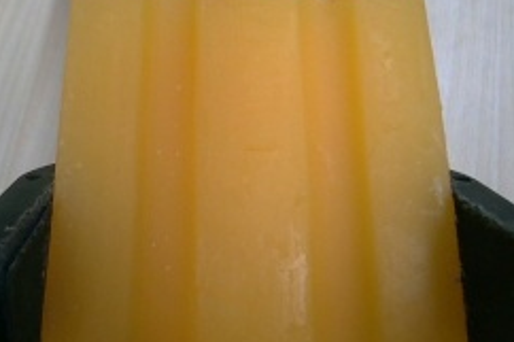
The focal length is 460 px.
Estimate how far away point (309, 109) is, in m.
0.079
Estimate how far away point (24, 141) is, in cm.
20.9
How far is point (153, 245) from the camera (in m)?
0.075
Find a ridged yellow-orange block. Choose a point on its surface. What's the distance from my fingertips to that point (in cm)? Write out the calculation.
Where the fingertips would meet: at (239, 192), depth ≈ 11.4 cm
Ridged yellow-orange block: at (253, 292), depth ≈ 7.3 cm
Forward = object depth - fingertip depth = 7.3 - 11.4 = -4.1 cm
Right of the fingertips ≈ -0.1 cm
Down from the fingertips ≈ 1.3 cm
Distance = sqrt(forward^2 + right^2 + down^2) = sqrt((-4.1)^2 + (-0.1)^2 + 1.3^2) = 4.3 cm
